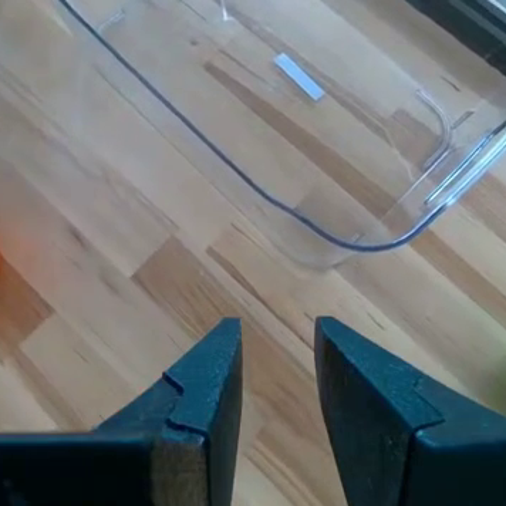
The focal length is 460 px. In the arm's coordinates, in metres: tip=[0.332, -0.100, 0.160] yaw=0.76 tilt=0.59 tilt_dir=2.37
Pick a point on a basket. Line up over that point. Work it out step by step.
Basket: pixel (444, 157)
Spot straight below the gripper: (263, 354)
Gap right in the picture: about 0.120 m
Gap up in the picture: about 0.130 m
Picture right, in the arm's axes = (cos(yaw), sin(yaw)) = (cos(0.76), sin(0.76)) = (0.725, 0.689)
Picture up, in the arm's axes = (-sin(yaw), cos(yaw)) = (-0.689, 0.725)
Move = gap right * picture right + gap up * picture up = 0.120 * (0.725, 0.689) + 0.130 * (-0.689, 0.725) = (-0.003, 0.177) m
Target = tip + move = (0.332, -0.100) + (-0.003, 0.177) = (0.329, 0.077) m
Distance to move = sqrt((-0.003)^2 + 0.177^2) = 0.177 m
Lined up before moving (within 0.02 m)? 0.177 >= 0.02, so no
